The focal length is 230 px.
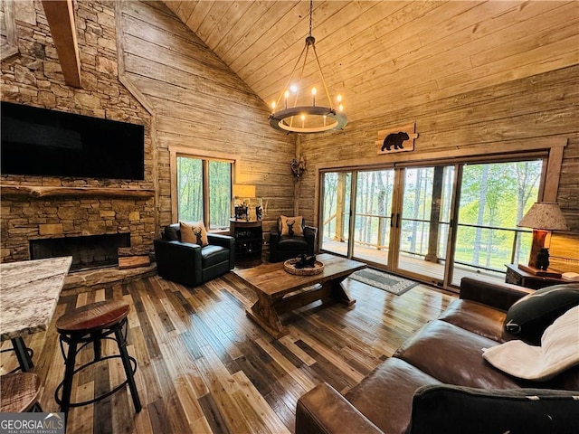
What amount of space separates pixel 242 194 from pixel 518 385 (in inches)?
162

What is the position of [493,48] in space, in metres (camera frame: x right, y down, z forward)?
(2.28, -1.88, 2.56)

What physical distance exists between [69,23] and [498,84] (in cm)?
472

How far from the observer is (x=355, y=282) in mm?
3689

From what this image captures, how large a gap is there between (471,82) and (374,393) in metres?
3.77

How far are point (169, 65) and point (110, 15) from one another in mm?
893

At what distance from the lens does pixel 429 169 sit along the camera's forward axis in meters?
3.80

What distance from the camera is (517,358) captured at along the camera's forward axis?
4.02 ft

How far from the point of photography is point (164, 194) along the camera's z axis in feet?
13.2

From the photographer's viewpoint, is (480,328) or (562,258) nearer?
(480,328)

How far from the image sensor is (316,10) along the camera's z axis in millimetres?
2824

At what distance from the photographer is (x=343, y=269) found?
2699 mm

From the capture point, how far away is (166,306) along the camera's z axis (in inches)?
110

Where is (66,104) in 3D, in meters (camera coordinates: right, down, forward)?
(-3.07, -1.55, 3.16)

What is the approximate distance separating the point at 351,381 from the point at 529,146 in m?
3.28

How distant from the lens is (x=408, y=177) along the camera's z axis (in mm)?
3967

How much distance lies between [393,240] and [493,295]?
6.98 feet

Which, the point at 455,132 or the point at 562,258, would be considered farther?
the point at 455,132

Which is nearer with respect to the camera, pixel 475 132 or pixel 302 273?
pixel 302 273

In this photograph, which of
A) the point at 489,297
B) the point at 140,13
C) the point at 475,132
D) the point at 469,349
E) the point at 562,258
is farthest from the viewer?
the point at 140,13

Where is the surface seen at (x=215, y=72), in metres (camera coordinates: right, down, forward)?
(-1.43, -2.79, 4.45)

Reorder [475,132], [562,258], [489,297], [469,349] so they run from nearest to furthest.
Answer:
[469,349] → [489,297] → [562,258] → [475,132]

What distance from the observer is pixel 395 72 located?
3.25m
